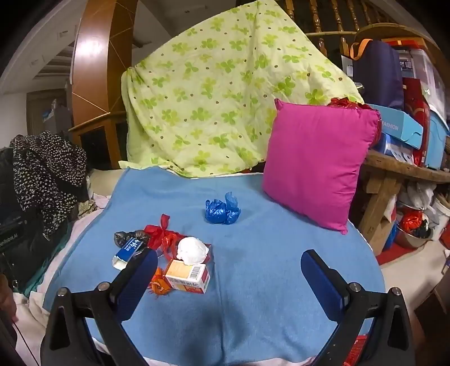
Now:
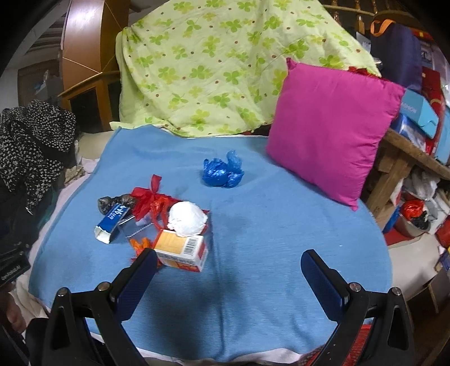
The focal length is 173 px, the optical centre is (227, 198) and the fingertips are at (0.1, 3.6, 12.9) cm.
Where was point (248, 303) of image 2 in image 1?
[244, 318]
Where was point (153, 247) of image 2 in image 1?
[165, 273]
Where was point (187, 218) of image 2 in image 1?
[192, 250]
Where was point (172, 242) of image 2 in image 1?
[180, 269]
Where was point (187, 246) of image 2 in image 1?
[192, 272]
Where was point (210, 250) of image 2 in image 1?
[212, 276]
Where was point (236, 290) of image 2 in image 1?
[234, 307]
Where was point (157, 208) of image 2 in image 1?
[167, 243]
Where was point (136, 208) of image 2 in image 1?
[150, 243]
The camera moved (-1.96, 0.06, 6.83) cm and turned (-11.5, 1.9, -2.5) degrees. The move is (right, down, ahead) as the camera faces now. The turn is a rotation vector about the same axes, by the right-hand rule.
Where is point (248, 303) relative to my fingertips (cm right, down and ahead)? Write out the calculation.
Match in image 1: (244, 318)
Lens distortion: too large to triangulate
Depth ≈ 23.7 cm
Right of the camera ≈ 3.2 cm
Down from the camera ≈ 16.7 cm
From the fingertips = (right, down, depth) - fingertips = (3.2, 16.7, 23.7) - (0.1, 3.6, 12.9) = (3.1, 13.1, 10.8) cm
Between the fingers? no
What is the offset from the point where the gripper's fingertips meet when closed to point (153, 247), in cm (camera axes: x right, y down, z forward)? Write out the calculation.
Match in image 1: (165, 273)
Lens distortion: too large to triangulate
Depth ≈ 26.3 cm
Right of the camera ≈ -12.4 cm
Down from the camera ≈ 8.1 cm
From the fingertips = (right, down, depth) - fingertips = (-12.4, 8.1, 26.3) - (0.1, 3.6, 12.9) = (-12.5, 4.5, 13.4) cm
Between the fingers? no
